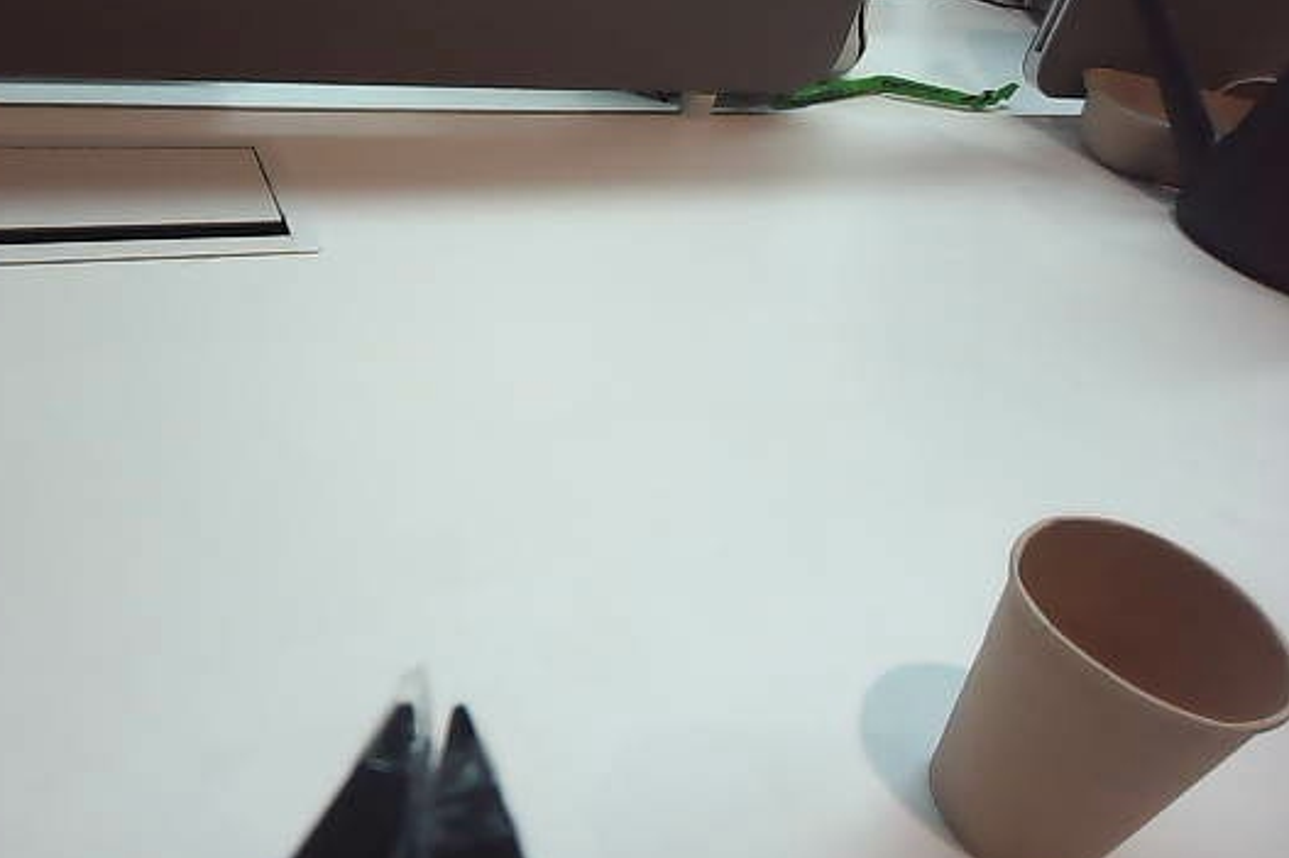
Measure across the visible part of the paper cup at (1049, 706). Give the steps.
Real size ≈ 10.8 cm
Endpoints: (933, 794), (1222, 576)
Size in the image = √((1222 - 933)² + (794 - 576)²) = 362 px
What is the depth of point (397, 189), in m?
0.611
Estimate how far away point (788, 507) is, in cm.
45.5
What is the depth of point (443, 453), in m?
0.441
